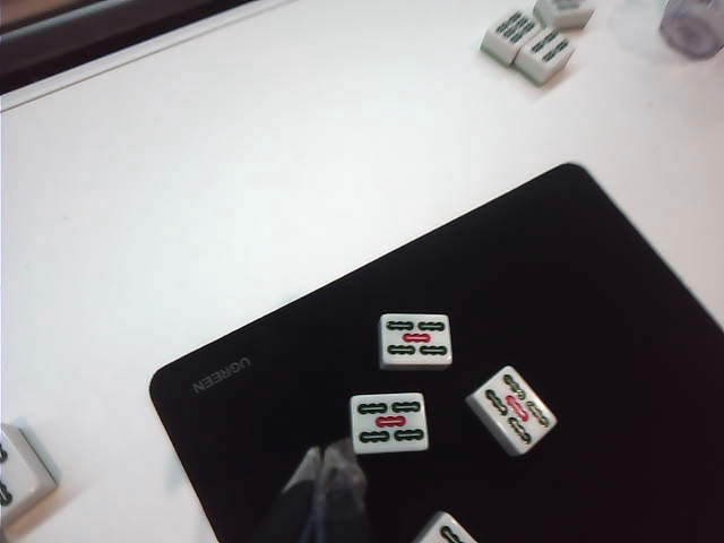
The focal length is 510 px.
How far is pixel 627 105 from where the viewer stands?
468 mm

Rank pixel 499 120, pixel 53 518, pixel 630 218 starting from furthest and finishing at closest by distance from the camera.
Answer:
pixel 499 120 > pixel 630 218 > pixel 53 518

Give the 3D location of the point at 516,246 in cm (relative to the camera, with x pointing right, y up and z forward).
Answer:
(11.0, 2.0, 39.0)

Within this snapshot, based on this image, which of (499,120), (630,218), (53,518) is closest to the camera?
(53,518)

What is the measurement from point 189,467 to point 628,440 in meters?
0.276

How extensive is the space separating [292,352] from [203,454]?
0.259ft

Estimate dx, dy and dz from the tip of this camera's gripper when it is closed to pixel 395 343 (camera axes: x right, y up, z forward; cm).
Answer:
(2.4, -0.7, 22.9)

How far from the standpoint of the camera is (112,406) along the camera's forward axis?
311 millimetres

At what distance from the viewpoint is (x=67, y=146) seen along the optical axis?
0.382 m

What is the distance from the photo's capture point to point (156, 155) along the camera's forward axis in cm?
38.8

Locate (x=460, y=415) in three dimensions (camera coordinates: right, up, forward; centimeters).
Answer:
(5.7, -9.2, 33.0)

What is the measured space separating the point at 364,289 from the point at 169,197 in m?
0.158

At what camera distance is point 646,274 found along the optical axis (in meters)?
0.393

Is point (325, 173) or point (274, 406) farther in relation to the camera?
point (325, 173)

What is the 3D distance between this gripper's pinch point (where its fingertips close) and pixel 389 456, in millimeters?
233

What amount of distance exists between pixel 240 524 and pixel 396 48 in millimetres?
399

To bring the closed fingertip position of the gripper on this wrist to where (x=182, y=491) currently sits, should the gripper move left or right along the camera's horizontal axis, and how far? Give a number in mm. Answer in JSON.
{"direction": "left", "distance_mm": 99}

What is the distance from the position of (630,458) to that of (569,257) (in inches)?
5.71

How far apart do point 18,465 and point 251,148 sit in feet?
0.837

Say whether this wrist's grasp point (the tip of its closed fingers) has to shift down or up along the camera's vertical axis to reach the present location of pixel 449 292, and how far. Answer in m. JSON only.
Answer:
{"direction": "up", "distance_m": 0.024}

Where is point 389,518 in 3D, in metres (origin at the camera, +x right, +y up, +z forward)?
(0.011, -0.144, 0.301)

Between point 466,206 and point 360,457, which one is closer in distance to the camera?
point 360,457

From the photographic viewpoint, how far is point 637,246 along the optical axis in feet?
1.323

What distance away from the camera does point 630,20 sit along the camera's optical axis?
20.40 inches

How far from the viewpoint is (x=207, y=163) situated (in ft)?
1.282

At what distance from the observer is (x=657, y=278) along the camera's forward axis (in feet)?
1.288

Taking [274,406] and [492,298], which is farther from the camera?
[492,298]
